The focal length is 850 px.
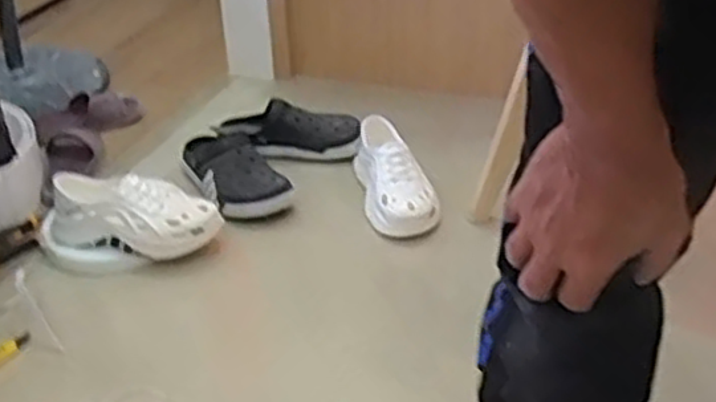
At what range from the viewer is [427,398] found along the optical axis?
112.0cm

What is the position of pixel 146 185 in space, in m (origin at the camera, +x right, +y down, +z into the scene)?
(-0.319, -0.024, 1.258)

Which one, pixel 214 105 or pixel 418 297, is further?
pixel 214 105

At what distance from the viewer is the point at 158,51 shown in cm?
189.4

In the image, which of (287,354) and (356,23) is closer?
(287,354)

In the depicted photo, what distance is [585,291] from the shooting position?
0.568 metres

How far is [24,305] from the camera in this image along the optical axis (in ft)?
3.654

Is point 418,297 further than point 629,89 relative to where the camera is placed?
Yes

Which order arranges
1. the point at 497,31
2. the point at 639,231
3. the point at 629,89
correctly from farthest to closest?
the point at 497,31
the point at 639,231
the point at 629,89

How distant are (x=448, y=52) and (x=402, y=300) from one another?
0.576 m

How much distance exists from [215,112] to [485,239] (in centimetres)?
67.2

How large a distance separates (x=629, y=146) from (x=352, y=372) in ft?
2.377

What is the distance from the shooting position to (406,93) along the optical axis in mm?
1653

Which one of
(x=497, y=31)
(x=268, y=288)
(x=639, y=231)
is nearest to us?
(x=639, y=231)

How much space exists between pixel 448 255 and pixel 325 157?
29.9cm

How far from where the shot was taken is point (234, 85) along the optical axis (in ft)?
5.768

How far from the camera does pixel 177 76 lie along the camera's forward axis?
1815mm

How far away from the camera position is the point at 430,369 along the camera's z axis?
1156 mm

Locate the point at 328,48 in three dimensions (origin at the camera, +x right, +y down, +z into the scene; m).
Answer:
(-0.061, -0.305, 1.688)

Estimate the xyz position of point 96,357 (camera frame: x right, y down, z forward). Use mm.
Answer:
(-345, 206, 1102)

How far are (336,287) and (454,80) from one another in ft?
1.827

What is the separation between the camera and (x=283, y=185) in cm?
134.3

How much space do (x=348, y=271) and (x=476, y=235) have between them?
20.7cm
